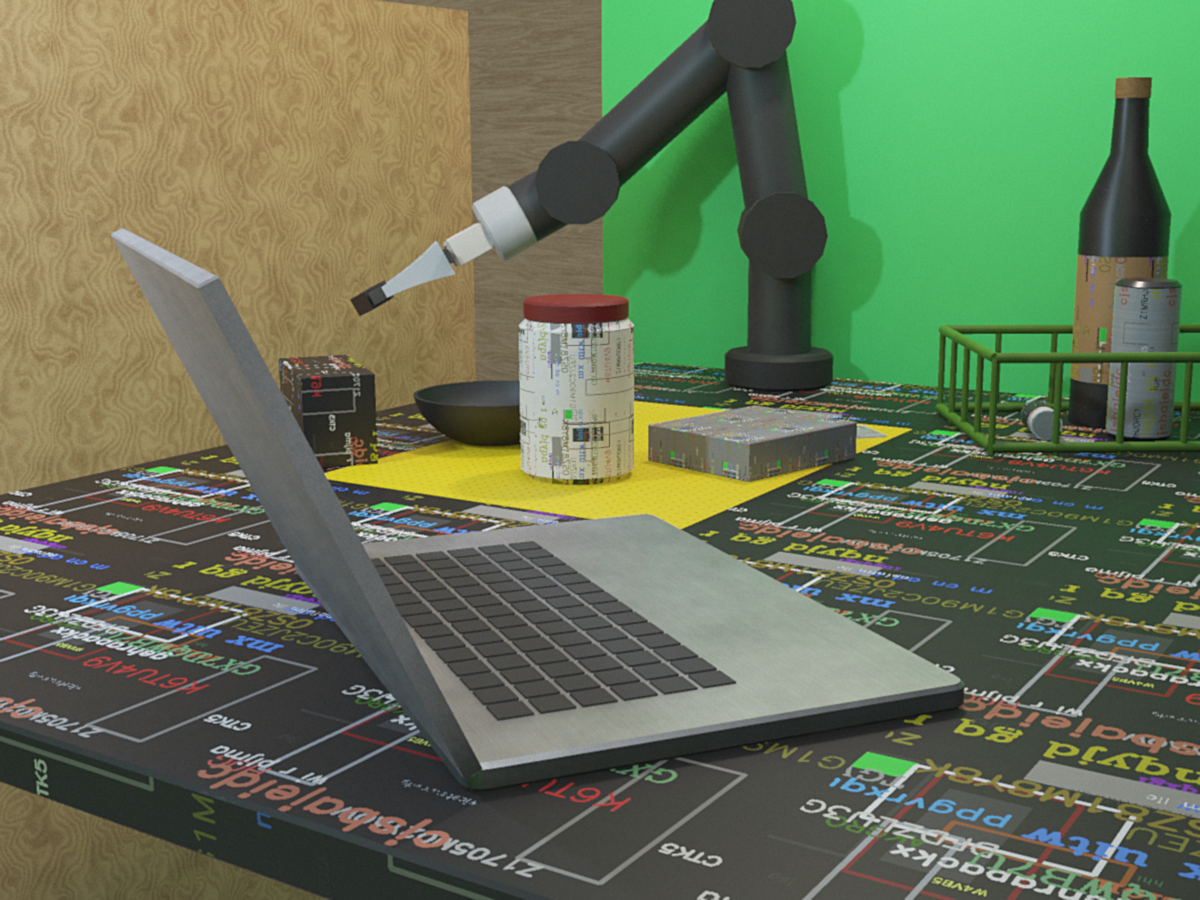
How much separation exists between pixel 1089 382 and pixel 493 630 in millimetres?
768

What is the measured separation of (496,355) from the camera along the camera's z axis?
5.514m

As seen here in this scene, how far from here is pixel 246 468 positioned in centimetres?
81.0

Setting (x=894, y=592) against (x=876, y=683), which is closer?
(x=876, y=683)

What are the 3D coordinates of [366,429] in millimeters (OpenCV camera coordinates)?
(-183, -16, 1170)

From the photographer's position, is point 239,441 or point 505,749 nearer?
point 505,749

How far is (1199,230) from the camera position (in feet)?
4.534

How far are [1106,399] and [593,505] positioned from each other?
526 millimetres

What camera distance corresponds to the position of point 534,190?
154.7 centimetres

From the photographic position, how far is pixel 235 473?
1150 millimetres

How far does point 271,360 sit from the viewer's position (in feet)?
5.219

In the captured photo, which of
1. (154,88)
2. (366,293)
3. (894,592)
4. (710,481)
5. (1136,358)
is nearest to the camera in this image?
(894,592)

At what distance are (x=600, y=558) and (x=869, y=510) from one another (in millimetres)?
245

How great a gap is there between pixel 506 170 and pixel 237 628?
4668 mm

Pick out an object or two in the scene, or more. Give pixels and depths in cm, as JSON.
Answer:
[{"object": "battery", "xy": [1038, 419], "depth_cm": 125.9}]

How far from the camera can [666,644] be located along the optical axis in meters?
0.709

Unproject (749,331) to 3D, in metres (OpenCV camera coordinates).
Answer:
(0.155, -0.123, 1.551)

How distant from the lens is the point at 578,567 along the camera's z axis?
84.4cm
